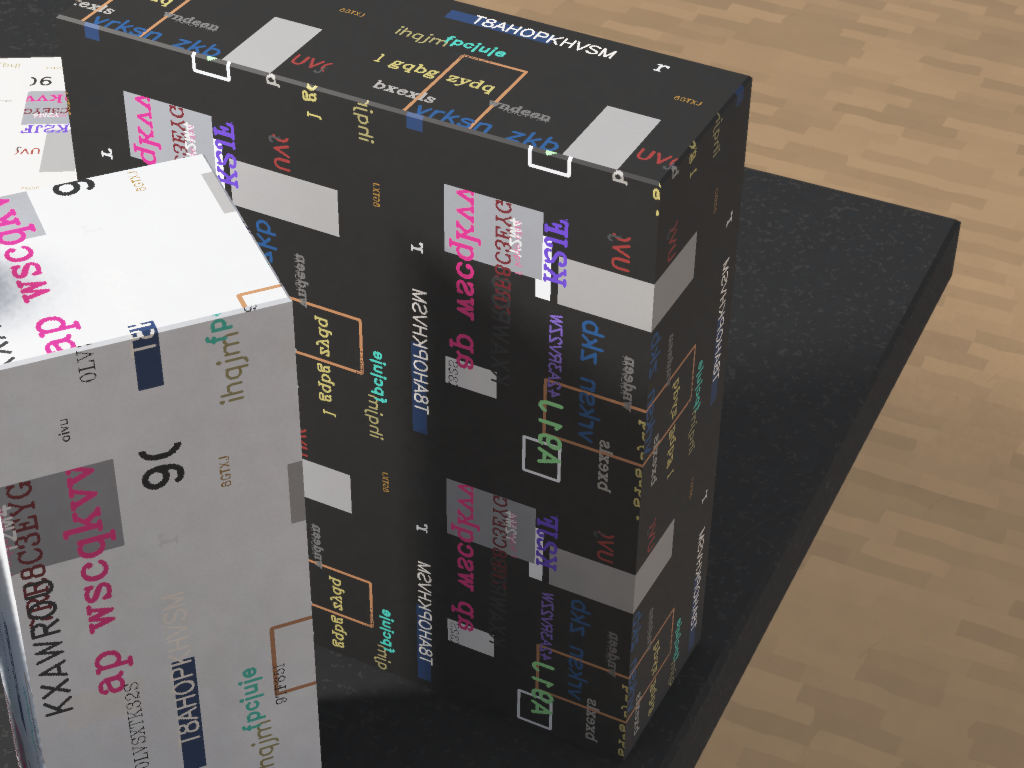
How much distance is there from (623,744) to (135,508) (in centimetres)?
19.1

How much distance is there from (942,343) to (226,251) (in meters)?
1.427

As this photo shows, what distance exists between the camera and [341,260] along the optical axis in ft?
1.853

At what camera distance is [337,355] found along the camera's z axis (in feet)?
1.922

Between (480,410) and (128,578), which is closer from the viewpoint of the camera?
(128,578)

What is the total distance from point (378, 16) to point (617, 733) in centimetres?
21.5

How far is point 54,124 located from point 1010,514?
1.001 m

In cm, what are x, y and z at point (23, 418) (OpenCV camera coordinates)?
(-10.6, 0.7, 46.4)

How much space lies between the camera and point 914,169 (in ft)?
6.784

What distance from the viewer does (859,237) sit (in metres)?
0.844

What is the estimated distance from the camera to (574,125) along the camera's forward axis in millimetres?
523

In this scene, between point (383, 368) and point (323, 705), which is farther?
point (323, 705)

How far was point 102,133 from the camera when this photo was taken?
58.0cm

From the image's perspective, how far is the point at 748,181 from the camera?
875 mm

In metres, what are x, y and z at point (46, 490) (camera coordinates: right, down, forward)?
(-0.104, 0.024, 0.478)

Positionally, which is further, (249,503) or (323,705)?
(323,705)

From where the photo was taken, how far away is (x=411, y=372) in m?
0.576

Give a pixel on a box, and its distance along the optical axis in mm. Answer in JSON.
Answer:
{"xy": [469, 319], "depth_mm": 555}
